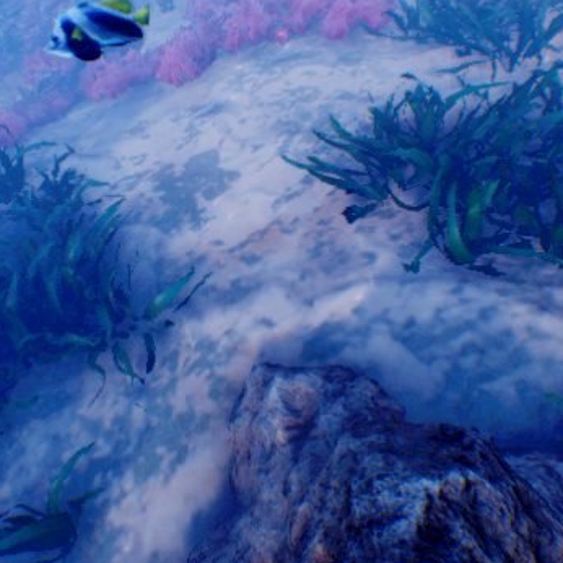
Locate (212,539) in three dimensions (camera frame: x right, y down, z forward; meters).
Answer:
(-0.57, 1.94, 4.21)

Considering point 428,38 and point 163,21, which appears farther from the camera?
point 163,21

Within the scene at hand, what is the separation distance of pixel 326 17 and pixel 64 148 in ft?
16.3

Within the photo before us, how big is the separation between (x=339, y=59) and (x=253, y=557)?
695 cm

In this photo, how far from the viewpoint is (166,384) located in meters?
5.23

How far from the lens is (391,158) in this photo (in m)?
6.15

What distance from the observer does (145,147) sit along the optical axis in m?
7.80

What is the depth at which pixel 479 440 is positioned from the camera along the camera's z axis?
107 inches

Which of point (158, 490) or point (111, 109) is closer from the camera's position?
point (158, 490)

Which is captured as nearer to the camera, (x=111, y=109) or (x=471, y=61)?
(x=471, y=61)

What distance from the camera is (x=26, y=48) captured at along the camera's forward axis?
36.8 ft

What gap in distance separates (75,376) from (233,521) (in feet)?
7.60

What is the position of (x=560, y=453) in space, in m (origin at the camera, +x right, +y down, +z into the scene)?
(1.92, 1.17, 4.22)

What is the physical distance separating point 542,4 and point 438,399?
20.0 ft

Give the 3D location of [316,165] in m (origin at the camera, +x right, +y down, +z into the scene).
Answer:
(0.37, -1.33, 5.87)

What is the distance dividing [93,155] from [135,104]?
1.66 metres

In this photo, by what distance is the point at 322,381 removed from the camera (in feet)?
13.8

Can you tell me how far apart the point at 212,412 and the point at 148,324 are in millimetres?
1316

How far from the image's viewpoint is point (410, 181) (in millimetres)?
5932

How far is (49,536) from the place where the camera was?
3761 mm

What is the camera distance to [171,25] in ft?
41.9

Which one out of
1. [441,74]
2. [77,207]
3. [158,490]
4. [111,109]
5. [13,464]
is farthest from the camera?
[111,109]

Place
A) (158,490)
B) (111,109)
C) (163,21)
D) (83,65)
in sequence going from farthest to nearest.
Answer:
(163,21) → (83,65) → (111,109) → (158,490)
